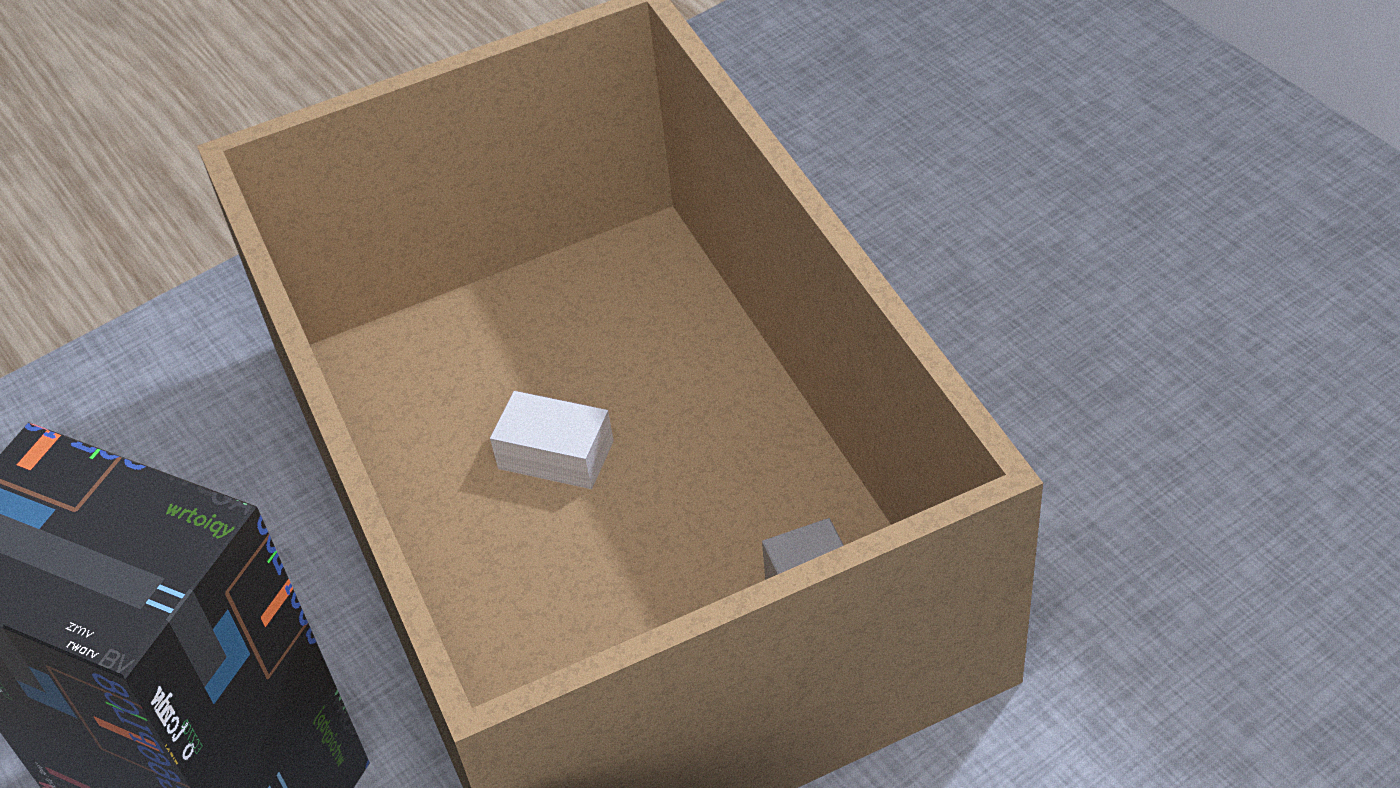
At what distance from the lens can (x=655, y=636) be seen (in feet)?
1.803

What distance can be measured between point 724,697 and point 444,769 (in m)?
0.136

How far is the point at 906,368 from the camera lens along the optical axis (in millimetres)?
628

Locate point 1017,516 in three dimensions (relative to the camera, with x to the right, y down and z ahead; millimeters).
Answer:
(102, 39, 582)

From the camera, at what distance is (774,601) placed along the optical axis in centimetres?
55.4

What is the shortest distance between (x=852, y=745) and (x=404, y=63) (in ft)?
4.727

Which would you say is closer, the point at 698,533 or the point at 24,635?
the point at 24,635

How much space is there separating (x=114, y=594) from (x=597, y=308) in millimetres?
316

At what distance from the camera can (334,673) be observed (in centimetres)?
69.3

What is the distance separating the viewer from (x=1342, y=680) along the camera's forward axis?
656 millimetres

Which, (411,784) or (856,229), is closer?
(411,784)

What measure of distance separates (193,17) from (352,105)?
4.626ft

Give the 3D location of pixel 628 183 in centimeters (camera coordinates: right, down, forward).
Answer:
(-3.2, -9.5, 81.9)

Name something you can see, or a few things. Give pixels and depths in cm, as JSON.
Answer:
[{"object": "block", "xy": [552, 439], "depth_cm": 73.0}]

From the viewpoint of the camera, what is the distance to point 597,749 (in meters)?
0.569

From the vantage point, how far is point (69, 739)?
1.894 feet

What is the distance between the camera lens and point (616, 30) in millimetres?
756

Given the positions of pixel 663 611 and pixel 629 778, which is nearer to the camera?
pixel 629 778
